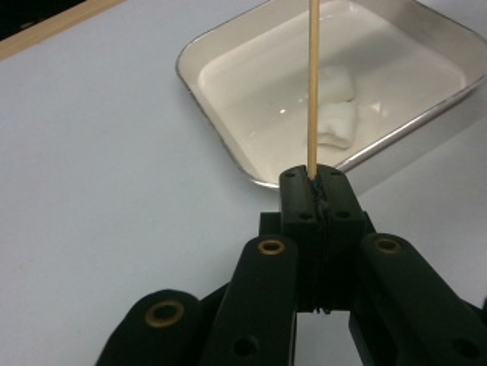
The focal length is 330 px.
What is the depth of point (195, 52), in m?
0.23
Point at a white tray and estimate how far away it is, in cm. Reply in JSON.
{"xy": [419, 60], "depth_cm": 20.3}
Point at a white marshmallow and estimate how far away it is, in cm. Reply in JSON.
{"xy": [338, 113], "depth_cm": 17.5}
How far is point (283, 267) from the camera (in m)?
0.07
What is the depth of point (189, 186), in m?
0.19
